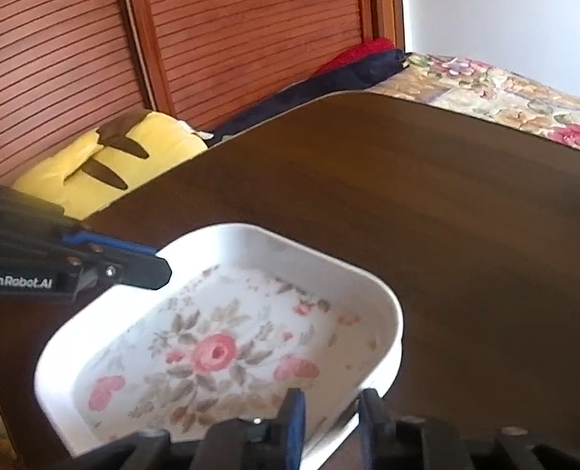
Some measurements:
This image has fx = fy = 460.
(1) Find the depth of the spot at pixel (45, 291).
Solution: 0.176 m
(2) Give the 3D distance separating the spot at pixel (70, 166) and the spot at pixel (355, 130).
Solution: 0.482 m
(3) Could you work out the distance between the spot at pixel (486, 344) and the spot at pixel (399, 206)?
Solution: 0.138 m
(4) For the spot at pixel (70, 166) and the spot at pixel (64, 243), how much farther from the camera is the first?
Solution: 0.475 m
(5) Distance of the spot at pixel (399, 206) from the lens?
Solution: 0.330 m
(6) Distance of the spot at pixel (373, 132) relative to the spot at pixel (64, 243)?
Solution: 0.315 m
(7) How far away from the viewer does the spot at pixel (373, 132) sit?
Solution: 0.440 m
